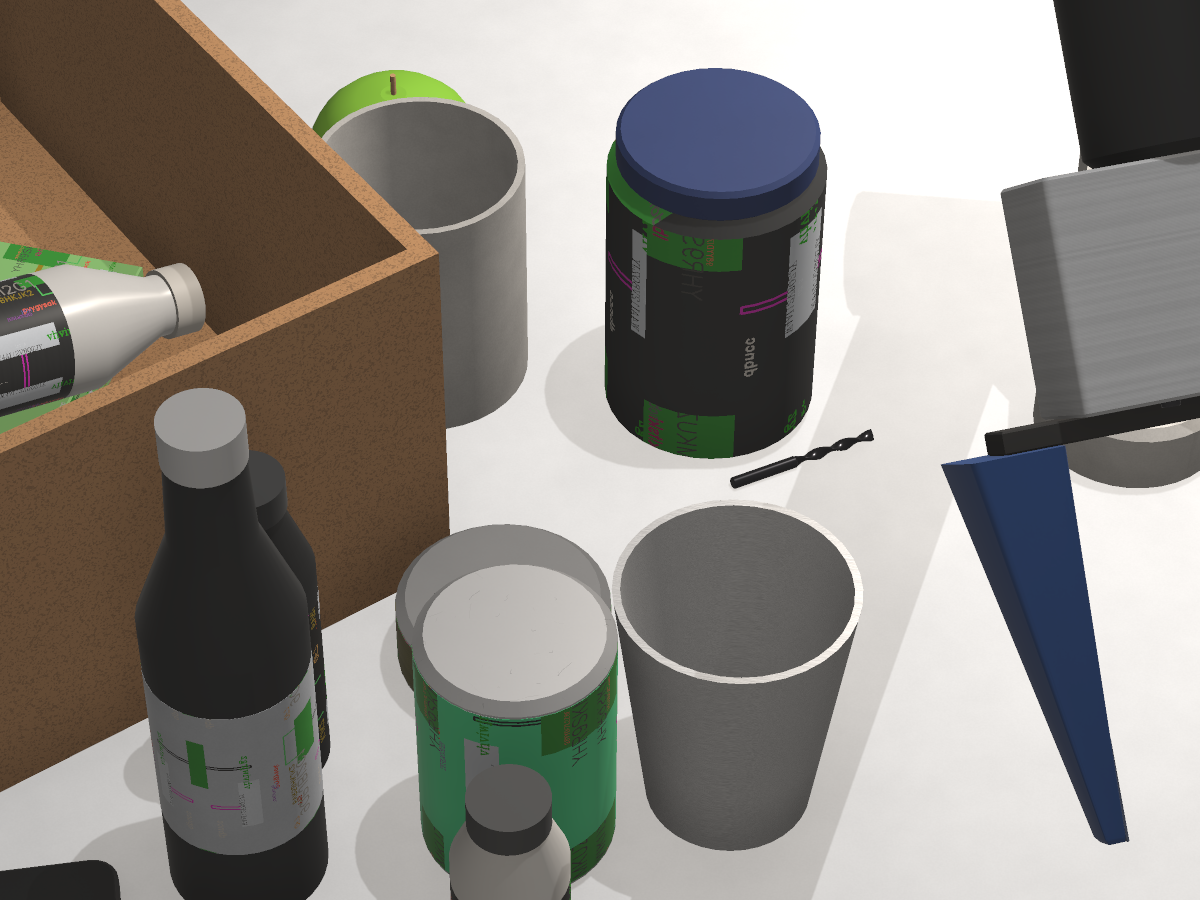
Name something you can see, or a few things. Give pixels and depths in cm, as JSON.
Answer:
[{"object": "jar", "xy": [713, 262], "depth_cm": 131.2}, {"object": "cup", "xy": [739, 624], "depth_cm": 125.7}]

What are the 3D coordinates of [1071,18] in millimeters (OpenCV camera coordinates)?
(119, -109, 829)

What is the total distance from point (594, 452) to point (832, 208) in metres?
0.19

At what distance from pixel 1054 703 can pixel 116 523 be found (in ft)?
1.60

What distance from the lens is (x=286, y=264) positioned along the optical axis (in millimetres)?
1343

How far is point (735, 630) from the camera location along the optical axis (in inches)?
49.58

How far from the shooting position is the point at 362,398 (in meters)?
1.26

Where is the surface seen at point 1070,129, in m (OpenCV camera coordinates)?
(0.222, -0.151, 1.555)

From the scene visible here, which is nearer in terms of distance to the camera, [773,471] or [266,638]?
[266,638]

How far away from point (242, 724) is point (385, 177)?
1.135 feet

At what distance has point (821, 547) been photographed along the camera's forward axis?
1.22m

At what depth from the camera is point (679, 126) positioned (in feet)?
4.33

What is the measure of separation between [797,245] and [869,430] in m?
0.12

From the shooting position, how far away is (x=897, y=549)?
53.55 inches

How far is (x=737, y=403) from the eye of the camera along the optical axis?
1.37m

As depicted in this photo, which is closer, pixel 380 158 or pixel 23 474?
pixel 23 474

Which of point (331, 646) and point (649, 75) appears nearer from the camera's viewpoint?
point (331, 646)

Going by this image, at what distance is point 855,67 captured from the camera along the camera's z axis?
1.59 meters
